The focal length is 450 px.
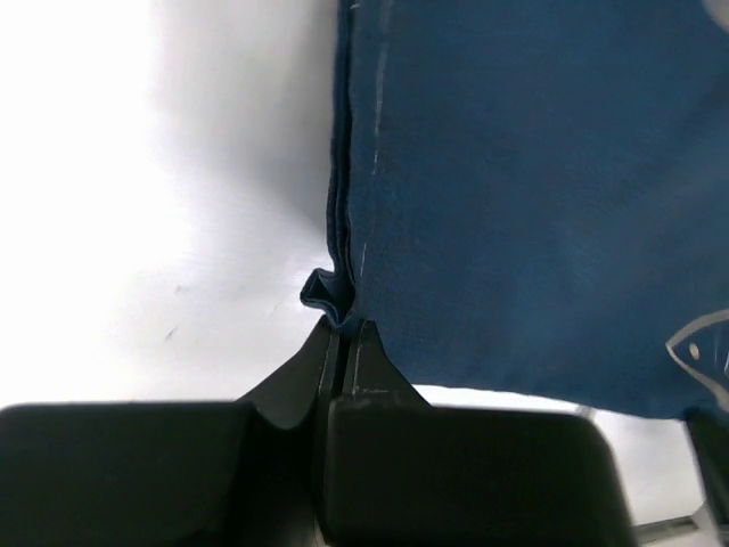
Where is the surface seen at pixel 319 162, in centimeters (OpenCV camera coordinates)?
(-2.0, -5.1, 19.9)

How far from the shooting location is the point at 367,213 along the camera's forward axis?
21.1 centimetres

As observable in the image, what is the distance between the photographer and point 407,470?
32mm

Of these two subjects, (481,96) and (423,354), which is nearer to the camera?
(481,96)

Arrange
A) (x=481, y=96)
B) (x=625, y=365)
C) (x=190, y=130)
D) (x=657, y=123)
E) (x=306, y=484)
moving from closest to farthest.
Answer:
(x=306, y=484), (x=190, y=130), (x=481, y=96), (x=657, y=123), (x=625, y=365)

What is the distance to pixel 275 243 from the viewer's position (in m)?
0.212

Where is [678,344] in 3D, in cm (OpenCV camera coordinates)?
(25.1, 5.4, 35.4)

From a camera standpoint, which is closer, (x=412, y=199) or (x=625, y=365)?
(x=412, y=199)

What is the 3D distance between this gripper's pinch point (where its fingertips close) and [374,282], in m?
0.082

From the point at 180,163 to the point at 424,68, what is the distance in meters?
0.107

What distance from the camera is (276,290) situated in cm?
22.5

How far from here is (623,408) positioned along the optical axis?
0.374 m

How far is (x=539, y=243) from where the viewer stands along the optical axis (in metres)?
0.257

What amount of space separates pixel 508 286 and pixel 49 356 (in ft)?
0.786

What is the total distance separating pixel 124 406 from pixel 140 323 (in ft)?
0.634

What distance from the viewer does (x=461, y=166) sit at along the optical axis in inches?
8.55

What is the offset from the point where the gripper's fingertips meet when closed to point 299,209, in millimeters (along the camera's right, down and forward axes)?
(-24, -48, 57)

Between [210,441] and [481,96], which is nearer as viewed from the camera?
[210,441]

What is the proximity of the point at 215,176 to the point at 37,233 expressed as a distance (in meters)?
0.072

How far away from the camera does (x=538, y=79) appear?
0.202 metres

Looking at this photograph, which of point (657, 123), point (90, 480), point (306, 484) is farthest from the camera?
point (657, 123)

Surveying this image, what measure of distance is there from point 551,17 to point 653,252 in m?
0.178

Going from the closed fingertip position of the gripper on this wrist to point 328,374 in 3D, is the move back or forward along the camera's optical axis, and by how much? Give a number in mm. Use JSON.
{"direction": "back", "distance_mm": 52}

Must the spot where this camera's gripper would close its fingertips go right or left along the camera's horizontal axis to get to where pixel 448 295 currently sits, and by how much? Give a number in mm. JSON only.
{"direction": "right", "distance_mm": 53}

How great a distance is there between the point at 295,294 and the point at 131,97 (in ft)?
0.369

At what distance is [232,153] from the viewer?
0.605ft

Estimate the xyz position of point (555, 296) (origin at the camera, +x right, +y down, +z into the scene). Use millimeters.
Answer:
(122, 12, 284)
